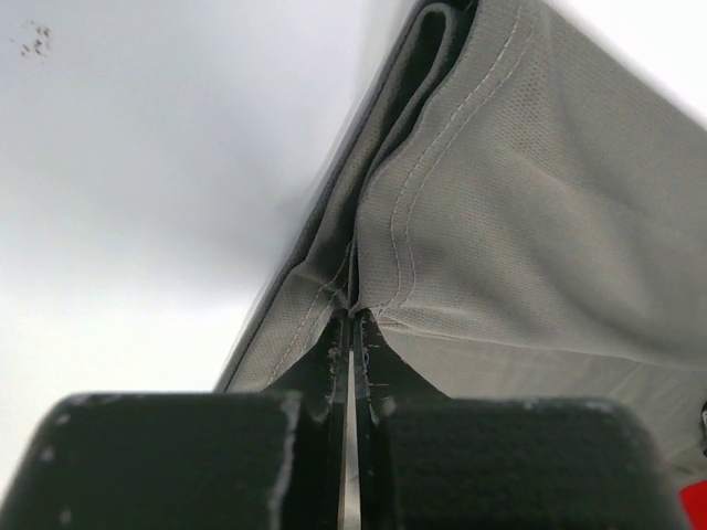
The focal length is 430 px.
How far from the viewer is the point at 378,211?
14.0cm

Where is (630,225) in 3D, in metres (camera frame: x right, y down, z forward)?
(0.119, -0.019, 0.183)

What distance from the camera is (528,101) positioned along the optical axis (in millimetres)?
129

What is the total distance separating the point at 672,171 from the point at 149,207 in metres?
0.193

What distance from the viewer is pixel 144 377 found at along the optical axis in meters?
0.159

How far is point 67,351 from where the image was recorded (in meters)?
0.142

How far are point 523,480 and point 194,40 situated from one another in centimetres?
11.0

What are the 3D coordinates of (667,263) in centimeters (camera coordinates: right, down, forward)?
(15.3, -0.3, 20.7)

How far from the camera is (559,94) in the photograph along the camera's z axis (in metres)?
0.131

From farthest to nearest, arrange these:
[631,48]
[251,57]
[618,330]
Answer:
1. [618,330]
2. [631,48]
3. [251,57]

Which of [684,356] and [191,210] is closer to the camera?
[191,210]

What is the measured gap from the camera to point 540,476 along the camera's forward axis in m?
0.030

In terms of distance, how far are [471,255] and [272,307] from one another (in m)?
0.078

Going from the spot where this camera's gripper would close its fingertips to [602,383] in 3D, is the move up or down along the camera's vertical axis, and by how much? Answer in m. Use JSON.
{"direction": "down", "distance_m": 0.057}

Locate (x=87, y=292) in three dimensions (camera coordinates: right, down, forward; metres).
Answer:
(-0.082, 0.007, 0.131)

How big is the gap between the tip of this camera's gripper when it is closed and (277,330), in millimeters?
30

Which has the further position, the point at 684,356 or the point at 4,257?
the point at 684,356

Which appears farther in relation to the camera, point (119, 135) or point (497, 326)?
point (497, 326)

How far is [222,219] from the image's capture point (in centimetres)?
13.0

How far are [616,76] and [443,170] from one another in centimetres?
6.2

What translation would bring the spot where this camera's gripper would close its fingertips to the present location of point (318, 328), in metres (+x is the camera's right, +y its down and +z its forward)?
(-0.012, 0.005, 0.014)

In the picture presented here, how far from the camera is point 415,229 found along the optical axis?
5.93 inches

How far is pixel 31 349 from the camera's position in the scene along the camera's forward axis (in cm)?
13.7

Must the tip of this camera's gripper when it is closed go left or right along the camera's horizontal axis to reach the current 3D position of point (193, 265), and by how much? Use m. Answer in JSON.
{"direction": "left", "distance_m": 0.050}

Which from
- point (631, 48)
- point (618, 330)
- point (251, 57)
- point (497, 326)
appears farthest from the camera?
point (618, 330)

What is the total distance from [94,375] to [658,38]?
8.66 inches

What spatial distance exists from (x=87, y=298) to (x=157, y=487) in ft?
0.408
